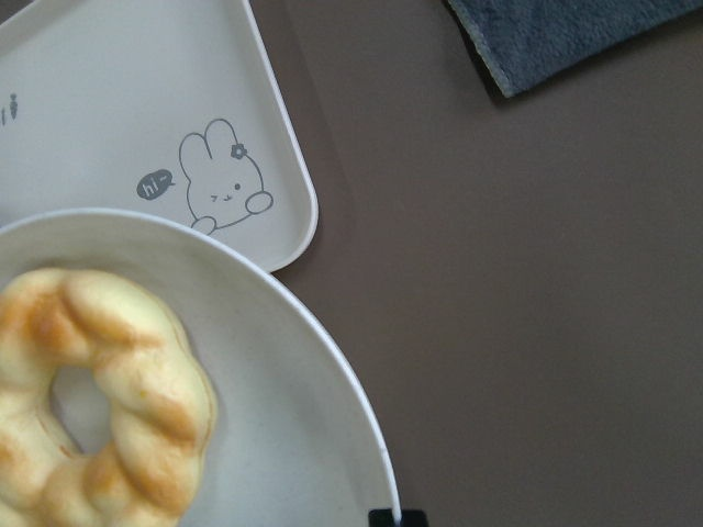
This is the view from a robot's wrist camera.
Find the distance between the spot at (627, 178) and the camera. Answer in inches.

9.6

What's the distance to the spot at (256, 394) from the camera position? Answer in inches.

7.3

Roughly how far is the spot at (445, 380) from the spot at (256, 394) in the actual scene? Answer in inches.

4.9

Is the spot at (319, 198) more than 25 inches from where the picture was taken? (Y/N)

N

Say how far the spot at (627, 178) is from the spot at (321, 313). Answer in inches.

6.8

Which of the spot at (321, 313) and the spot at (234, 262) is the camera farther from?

spot at (321, 313)

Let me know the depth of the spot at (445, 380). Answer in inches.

10.8

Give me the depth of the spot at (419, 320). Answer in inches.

10.9

